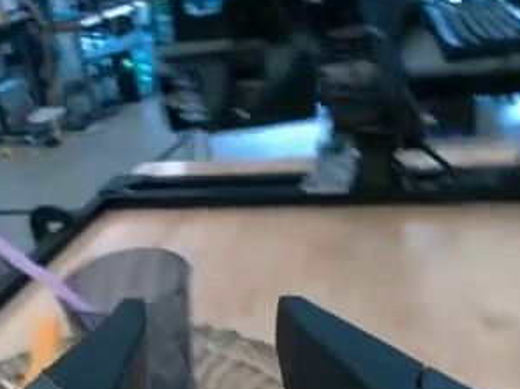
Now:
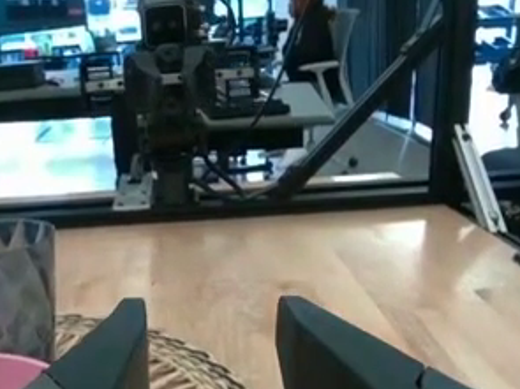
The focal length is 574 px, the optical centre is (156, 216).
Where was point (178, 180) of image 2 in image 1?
[381, 160]
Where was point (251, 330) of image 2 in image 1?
hidden
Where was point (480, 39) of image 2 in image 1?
out of view
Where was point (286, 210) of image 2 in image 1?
out of view
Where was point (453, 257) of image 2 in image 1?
out of view
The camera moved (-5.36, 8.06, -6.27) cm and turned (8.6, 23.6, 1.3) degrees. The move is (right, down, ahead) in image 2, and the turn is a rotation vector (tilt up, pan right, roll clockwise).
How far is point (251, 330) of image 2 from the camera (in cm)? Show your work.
Same point in image 1: hidden, so can't triangulate
Depth by eye ~ 48.1 cm
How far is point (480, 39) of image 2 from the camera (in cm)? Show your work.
Same point in image 1: out of view, so can't triangulate
Depth by eye ~ 67.2 cm
